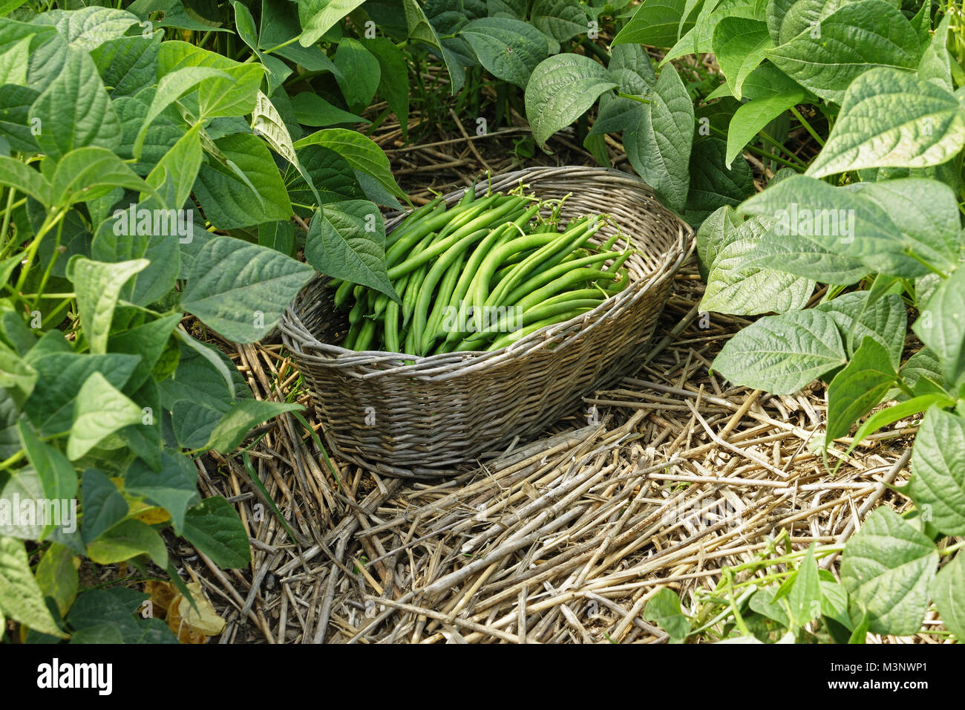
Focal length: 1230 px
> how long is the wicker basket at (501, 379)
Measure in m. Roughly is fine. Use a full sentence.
Physically, the wicker basket at (501, 379) is about 0.36 m in length.
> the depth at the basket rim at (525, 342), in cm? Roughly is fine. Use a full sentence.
In this image, the depth of the basket rim at (525, 342) is roughly 103 cm.
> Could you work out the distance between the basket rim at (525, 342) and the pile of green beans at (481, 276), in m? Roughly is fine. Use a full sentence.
Between the basket rim at (525, 342) and the pile of green beans at (481, 276), the distance is 0.12 m.
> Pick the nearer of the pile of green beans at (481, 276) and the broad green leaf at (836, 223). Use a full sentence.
In the depth comparison of the pile of green beans at (481, 276) and the broad green leaf at (836, 223), the closer one is the broad green leaf.
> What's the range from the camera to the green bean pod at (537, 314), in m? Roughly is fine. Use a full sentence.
From where the picture was taken, the green bean pod at (537, 314) is about 1.10 m away.
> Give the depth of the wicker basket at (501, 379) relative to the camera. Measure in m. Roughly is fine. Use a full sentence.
The range from the camera to the wicker basket at (501, 379) is 1.04 m.
